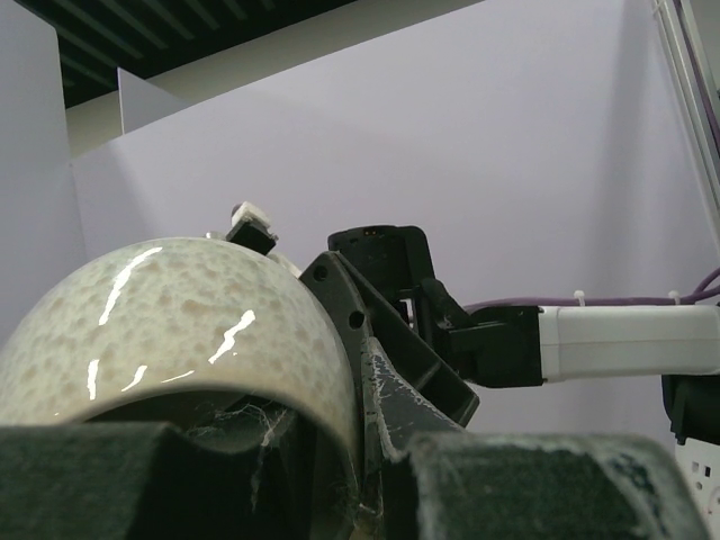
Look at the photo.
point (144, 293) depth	0.091 meters.
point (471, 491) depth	0.030 meters.
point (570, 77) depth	0.642 meters.
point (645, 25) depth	0.620 meters.
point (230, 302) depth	0.095 meters.
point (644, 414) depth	0.619 meters.
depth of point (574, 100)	0.641 meters.
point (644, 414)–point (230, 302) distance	0.705 meters.
